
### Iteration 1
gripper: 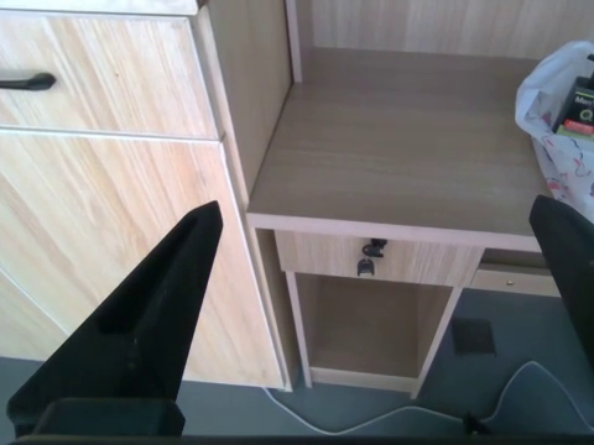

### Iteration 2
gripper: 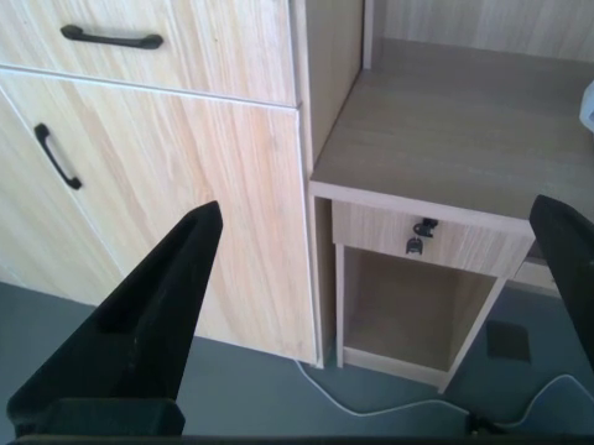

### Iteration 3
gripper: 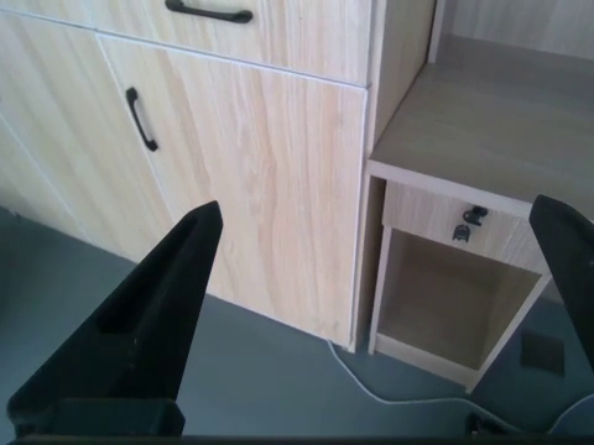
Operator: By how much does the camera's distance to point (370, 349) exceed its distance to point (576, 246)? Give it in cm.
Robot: 101
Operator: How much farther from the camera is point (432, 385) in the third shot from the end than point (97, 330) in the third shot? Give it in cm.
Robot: 96
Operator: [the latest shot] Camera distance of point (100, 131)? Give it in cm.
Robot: 89
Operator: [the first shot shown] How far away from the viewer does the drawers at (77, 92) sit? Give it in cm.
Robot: 43
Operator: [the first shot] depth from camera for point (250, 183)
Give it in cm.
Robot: 53
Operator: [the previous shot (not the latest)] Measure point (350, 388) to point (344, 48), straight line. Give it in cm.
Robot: 87
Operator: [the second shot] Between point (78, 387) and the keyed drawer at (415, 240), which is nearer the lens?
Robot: point (78, 387)
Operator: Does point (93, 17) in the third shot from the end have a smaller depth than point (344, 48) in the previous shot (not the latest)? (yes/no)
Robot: yes
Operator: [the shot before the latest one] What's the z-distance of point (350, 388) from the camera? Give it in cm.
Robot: 108
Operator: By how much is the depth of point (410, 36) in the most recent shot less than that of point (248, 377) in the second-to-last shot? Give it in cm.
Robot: 56
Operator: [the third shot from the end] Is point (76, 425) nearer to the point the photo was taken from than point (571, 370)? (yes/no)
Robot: yes
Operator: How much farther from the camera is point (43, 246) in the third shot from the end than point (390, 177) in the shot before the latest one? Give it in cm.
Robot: 15
